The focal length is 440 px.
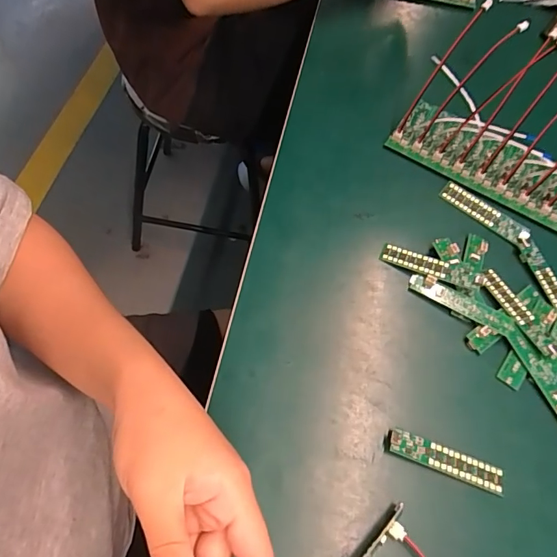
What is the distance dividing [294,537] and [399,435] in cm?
9.7

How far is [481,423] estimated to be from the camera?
32.6 cm

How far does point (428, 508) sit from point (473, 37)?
595mm

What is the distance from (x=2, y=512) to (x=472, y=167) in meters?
0.45

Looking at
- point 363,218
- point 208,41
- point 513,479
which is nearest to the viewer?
point 513,479

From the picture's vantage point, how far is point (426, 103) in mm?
472

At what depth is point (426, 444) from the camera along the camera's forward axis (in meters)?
0.31

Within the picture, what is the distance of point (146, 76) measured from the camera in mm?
686

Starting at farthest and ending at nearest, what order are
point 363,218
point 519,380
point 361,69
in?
point 361,69 > point 363,218 > point 519,380

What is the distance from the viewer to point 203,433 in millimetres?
221

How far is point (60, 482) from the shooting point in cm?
28.9

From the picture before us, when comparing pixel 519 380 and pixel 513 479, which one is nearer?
pixel 513 479

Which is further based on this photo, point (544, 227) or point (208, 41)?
point (208, 41)

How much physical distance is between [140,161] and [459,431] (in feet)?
2.86

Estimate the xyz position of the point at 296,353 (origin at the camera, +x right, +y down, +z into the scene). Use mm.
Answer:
(14, 58, 338)

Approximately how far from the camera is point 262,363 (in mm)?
331

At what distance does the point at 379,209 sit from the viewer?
0.41 metres

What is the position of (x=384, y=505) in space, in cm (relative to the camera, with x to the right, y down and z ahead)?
(7.1, 15.3, 29.6)

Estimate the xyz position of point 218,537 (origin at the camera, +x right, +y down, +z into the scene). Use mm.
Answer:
(-30, 129, 217)

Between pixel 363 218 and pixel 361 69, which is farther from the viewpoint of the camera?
pixel 361 69

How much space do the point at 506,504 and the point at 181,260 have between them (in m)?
0.99

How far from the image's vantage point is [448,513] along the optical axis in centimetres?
29.8

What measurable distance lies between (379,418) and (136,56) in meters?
0.64
